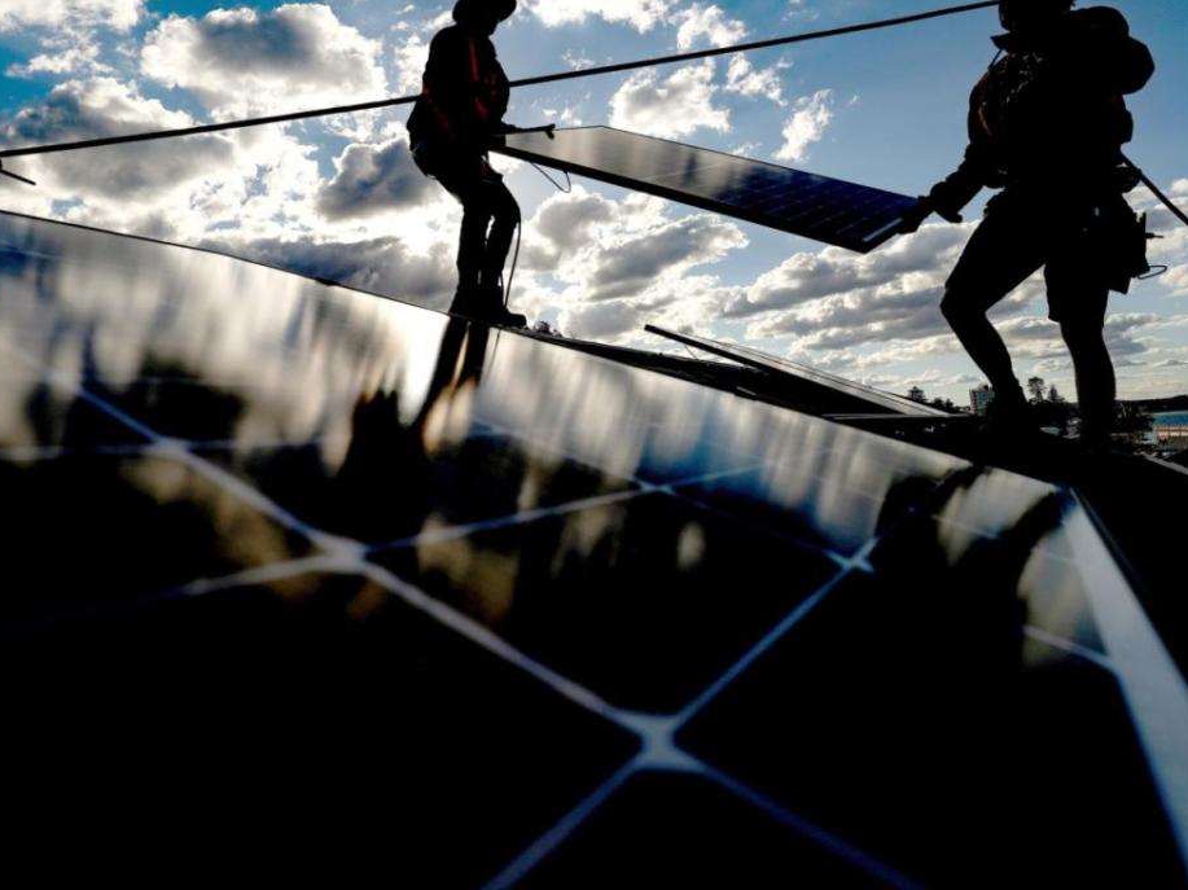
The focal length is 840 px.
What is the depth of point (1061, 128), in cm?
277.8
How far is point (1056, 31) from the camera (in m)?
2.819
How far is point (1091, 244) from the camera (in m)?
2.893
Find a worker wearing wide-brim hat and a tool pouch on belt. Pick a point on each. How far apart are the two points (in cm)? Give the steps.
Worker wearing wide-brim hat: at (1046, 182), depth: about 280.7 cm
Tool pouch on belt: at (1119, 245), depth: about 289.1 cm
Offset across the image: about 36.1 cm
Depth offset = 289.1 - 280.7 = 8.4 cm
Straight-line distance = sqrt(offset across the image^2 + depth offset^2) = sqrt(36.1^2 + 8.4^2) = 37.1 cm
